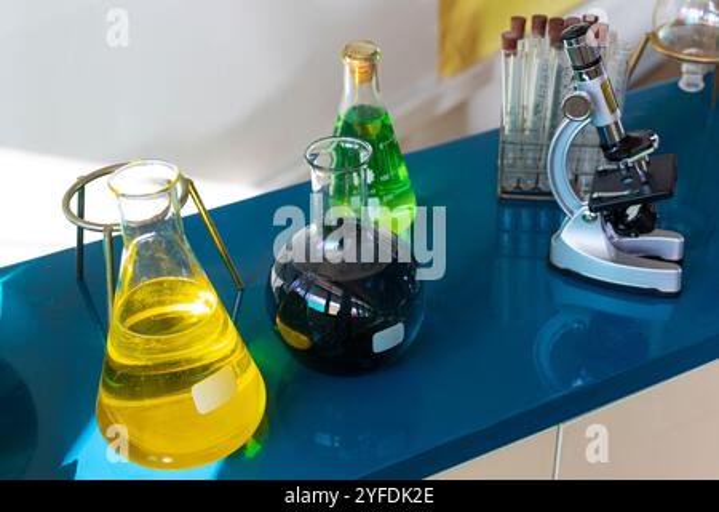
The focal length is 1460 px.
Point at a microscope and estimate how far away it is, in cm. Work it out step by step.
Position in the image: (617, 188)
Endpoints: (575, 24), (636, 290)
Apparent size = √((636 − 575)² + (290 − 24)²) = 273 px
Physical size ≈ 20.8 cm
Distance = focal length × physical size ÷ apparent size = 1460 × 20.8 ÷ 273 = 111.2 cm
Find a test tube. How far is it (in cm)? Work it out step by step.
Position in the image: (536, 98)
Endpoints: (534, 191), (537, 15)
Apparent size = √((537 − 534)² + (191 − 15)²) = 176 px
Physical size ≈ 14.4 cm
Distance = focal length × physical size ÷ apparent size = 1460 × 14.4 ÷ 176 = 119.5 cm
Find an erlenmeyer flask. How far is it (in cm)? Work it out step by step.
Position in the image: (171, 340)
Endpoints: (143, 164), (190, 464)
Apparent size = √((190 − 143)² + (464 − 164)²) = 304 px
Physical size ≈ 20.3 cm
Distance = focal length × physical size ÷ apparent size = 1460 × 20.3 ÷ 304 = 97.5 cm
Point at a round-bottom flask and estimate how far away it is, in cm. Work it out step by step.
Position in the image: (344, 274)
Endpoints: (333, 138), (352, 372)
Apparent size = √((352 − 333)² + (372 − 138)²) = 235 px
Physical size ≈ 16.5 cm
Distance = focal length × physical size ÷ apparent size = 1460 × 16.5 ÷ 235 = 102.5 cm
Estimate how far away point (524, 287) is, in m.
1.145
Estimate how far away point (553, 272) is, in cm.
115.9
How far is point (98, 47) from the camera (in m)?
1.286
